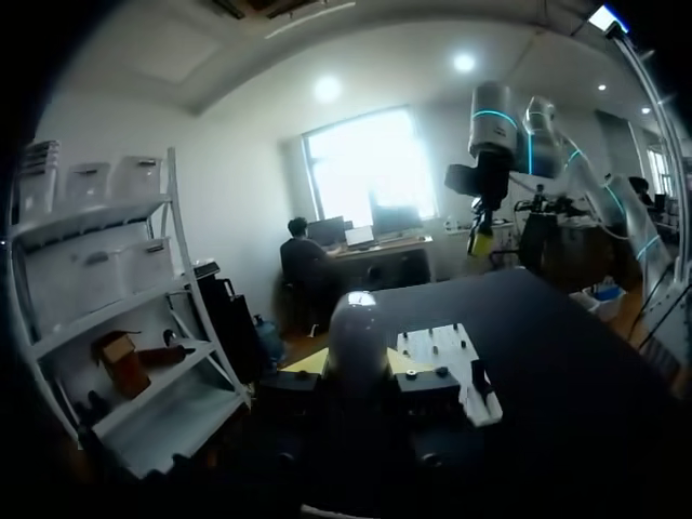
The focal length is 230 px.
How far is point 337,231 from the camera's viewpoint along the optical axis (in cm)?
288.8

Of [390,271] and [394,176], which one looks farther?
[394,176]

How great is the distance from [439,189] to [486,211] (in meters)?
2.649

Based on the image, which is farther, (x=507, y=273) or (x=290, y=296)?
(x=290, y=296)

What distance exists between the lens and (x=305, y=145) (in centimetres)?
298.4

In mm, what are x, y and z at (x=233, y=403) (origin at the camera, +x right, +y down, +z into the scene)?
(-787, 890, 1097)

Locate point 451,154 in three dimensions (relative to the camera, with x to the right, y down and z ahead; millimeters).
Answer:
(1229, -1429, 2515)

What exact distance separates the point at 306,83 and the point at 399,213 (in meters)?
1.841

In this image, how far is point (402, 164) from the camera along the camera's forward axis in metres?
2.736

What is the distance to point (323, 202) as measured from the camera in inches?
124.90

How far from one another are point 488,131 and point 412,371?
1.349 ft

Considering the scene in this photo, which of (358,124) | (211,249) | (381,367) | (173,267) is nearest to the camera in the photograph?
(381,367)

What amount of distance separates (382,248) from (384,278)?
33.3 cm

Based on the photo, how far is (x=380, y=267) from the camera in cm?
217.8

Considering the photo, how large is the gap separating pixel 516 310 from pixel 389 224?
232.0 centimetres

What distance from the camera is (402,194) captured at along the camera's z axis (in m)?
2.841

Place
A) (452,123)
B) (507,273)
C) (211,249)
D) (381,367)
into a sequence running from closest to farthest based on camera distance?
(381,367)
(507,273)
(211,249)
(452,123)

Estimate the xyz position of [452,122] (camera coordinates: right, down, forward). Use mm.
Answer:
(1266, -1869, 2382)

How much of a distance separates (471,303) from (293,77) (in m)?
2.320

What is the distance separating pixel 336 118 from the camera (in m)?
2.641

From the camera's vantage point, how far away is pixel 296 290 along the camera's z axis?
223.8cm

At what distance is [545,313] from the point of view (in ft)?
1.311

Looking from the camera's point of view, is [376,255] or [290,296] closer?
[376,255]
